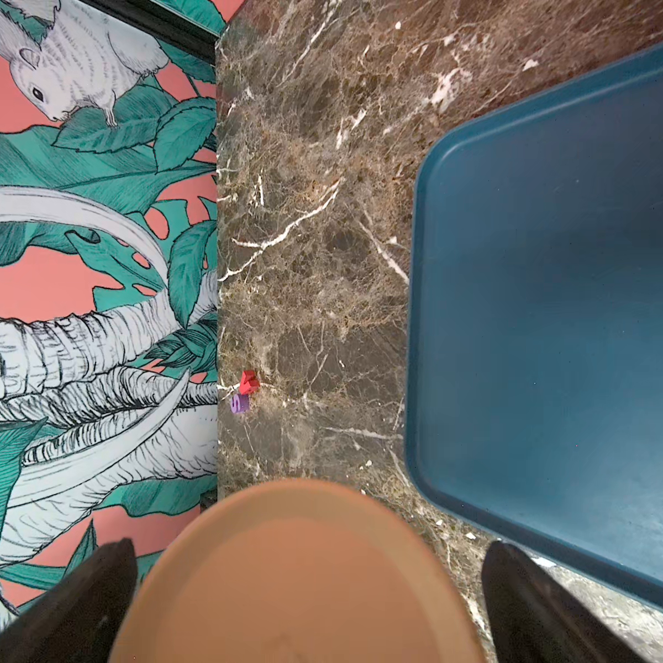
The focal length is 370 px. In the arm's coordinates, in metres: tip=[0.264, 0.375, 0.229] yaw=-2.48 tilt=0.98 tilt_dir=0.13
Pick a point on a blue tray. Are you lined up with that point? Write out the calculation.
Blue tray: pixel (625, 388)
Going straight down, the gripper lands at: (583, 428)
Offset right in the picture ≈ 0.019 m
Offset up in the picture ≈ 0.024 m
Picture right, in the arm's axes = (cos(yaw), sin(yaw)) = (cos(-2.48), sin(-2.48)) = (-0.789, -0.614)
Picture up, in the arm's axes = (-sin(yaw), cos(yaw)) = (0.614, -0.789)
Move = offset right × picture right + offset up × picture up = 0.019 × (-0.789, -0.614) + 0.024 × (0.614, -0.789) = (0.000, -0.031) m
Goal = tip + move = (0.264, 0.375) + (0.000, -0.031) = (0.264, 0.344) m
Length of the move = √(0.000² + (-0.031)²) = 0.031 m
Lined up (within 0.02 m)? 0.031 ≥ 0.02, so no
